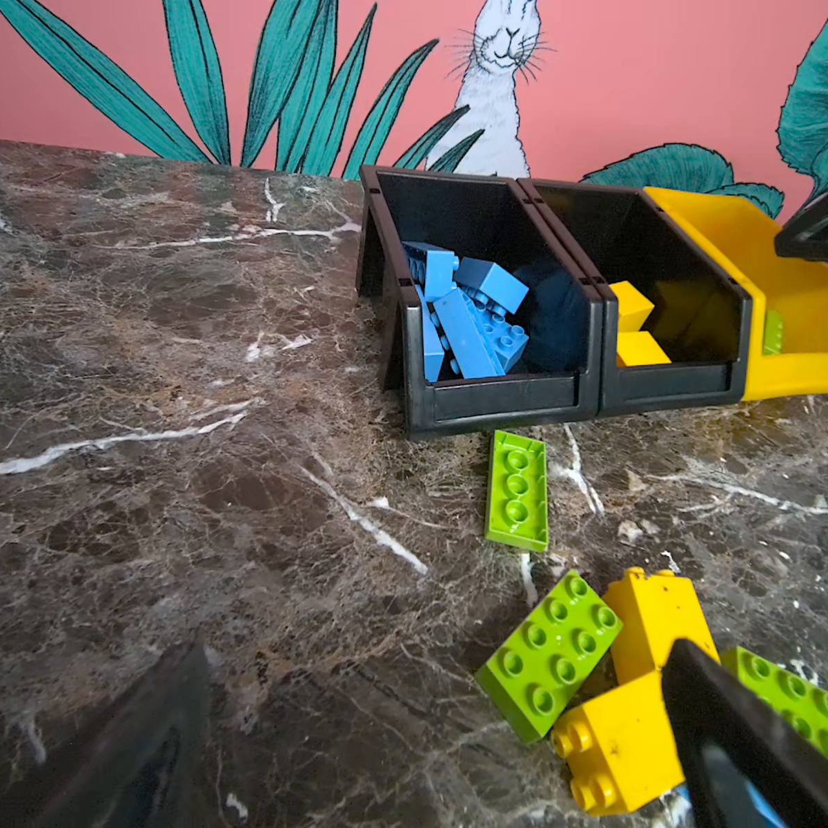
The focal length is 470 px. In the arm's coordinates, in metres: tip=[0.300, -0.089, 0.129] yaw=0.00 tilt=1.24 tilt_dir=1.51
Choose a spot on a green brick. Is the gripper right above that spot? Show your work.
Green brick: at (533, 674)
Spot straight below the gripper: (363, 770)
Error right in the image: about 0.065 m
Error up in the image: about 0.029 m
Image right, in the arm's axes = (cos(yaw), sin(yaw)) = (cos(0.00), sin(0.00)) = (1.000, 0.000)
Image up, in the arm's axes = (-sin(yaw), cos(yaw)) = (0.000, 1.000)
Move = error right * image right + error up * image up = 0.065 * (1.000, 0.000) + 0.029 * (0.000, 1.000) = (0.065, 0.029) m
Goal = tip + move = (0.300, -0.089) + (0.065, 0.029) = (0.365, -0.060) m
Distance to move = sqrt(0.065^2 + 0.029^2) = 0.071 m
Lined up (within 0.02 m)? 0.071 >= 0.02, so no
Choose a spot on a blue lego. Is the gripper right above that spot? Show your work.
Blue lego: at (432, 263)
Spot straight below the gripper: (363, 770)
Error right in the image: about 0.016 m
Error up in the image: about 0.245 m
Image right, in the arm's axes = (cos(yaw), sin(yaw)) = (cos(0.00), sin(0.00)) = (1.000, 0.000)
Image up, in the arm's axes = (-sin(yaw), cos(yaw)) = (0.000, 1.000)
Move = error right * image right + error up * image up = 0.016 * (1.000, 0.000) + 0.245 * (0.000, 1.000) = (0.016, 0.245) m
Goal = tip + move = (0.300, -0.089) + (0.016, 0.245) = (0.316, 0.156) m
Distance to move = sqrt(0.016^2 + 0.245^2) = 0.246 m
Lined up (within 0.02 m)? 0.246 >= 0.02, so no
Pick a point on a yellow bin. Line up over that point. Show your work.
Yellow bin: at (818, 303)
Spot straight below the gripper: (363, 770)
Error right in the image: about 0.331 m
Error up in the image: about 0.279 m
Image right, in the arm's axes = (cos(yaw), sin(yaw)) = (cos(0.00), sin(0.00)) = (1.000, 0.000)
Image up, in the arm's axes = (-sin(yaw), cos(yaw)) = (0.000, 1.000)
Move = error right * image right + error up * image up = 0.331 * (1.000, 0.000) + 0.279 * (0.000, 1.000) = (0.331, 0.279) m
Goal = tip + move = (0.300, -0.089) + (0.331, 0.279) = (0.631, 0.190) m
Distance to move = sqrt(0.331^2 + 0.279^2) = 0.433 m
Lined up before the move (within 0.02 m)? 0.433 >= 0.02, so no
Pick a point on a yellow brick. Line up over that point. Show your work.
Yellow brick: at (634, 306)
Spot straight below the gripper: (363, 770)
Error right in the image: about 0.179 m
Error up in the image: about 0.268 m
Image right, in the arm's axes = (cos(yaw), sin(yaw)) = (cos(0.00), sin(0.00)) = (1.000, 0.000)
Image up, in the arm's axes = (-sin(yaw), cos(yaw)) = (0.000, 1.000)
Move = error right * image right + error up * image up = 0.179 * (1.000, 0.000) + 0.268 * (0.000, 1.000) = (0.179, 0.268) m
Goal = tip + move = (0.300, -0.089) + (0.179, 0.268) = (0.479, 0.179) m
Distance to move = sqrt(0.179^2 + 0.268^2) = 0.322 m
Lined up before the move (within 0.02 m)? 0.322 >= 0.02, so no
